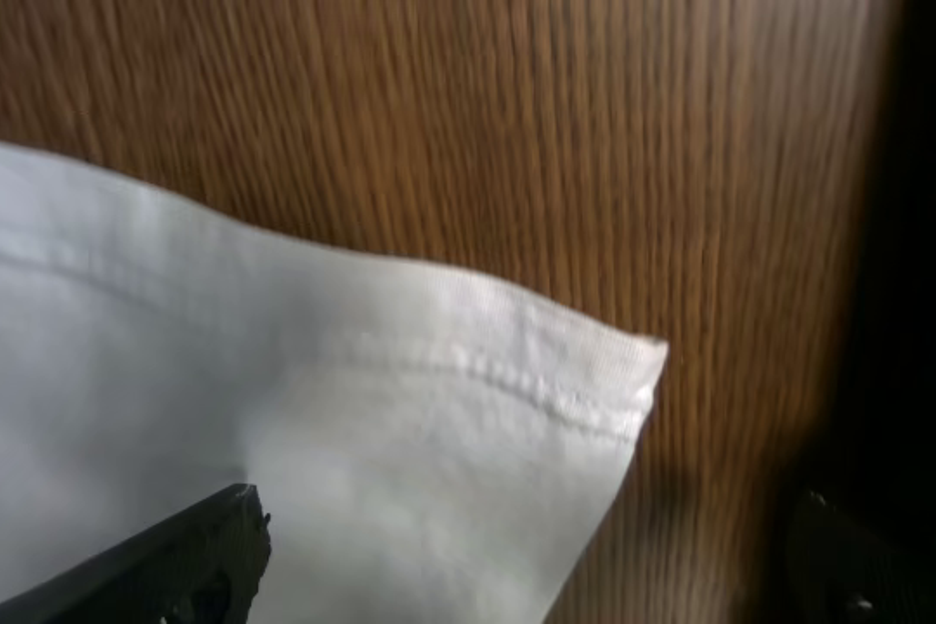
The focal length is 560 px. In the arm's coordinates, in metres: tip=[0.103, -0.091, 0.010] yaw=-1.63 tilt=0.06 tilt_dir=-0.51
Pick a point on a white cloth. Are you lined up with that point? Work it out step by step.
White cloth: at (214, 354)
Spot straight below the gripper: (524, 444)
Gap right in the image: about -0.059 m
Gap up in the image: about 0.021 m
Image right, in the arm's axes = (cos(yaw), sin(yaw)) = (cos(-1.63), sin(-1.63)) = (-0.059, -0.998)
Image up, in the arm's axes = (-sin(yaw), cos(yaw)) = (0.998, -0.059)
Move = gap right * image right + gap up * image up = -0.059 * (-0.059, -0.998) + 0.021 * (0.998, -0.059) = (0.024, 0.058) m
Goal = tip + move = (0.103, -0.091) + (0.024, 0.058) = (0.127, -0.033) m
Distance to move = sqrt(0.024^2 + 0.058^2) = 0.063 m
Lined up (within 0.02 m)? 0.063 >= 0.02, so no
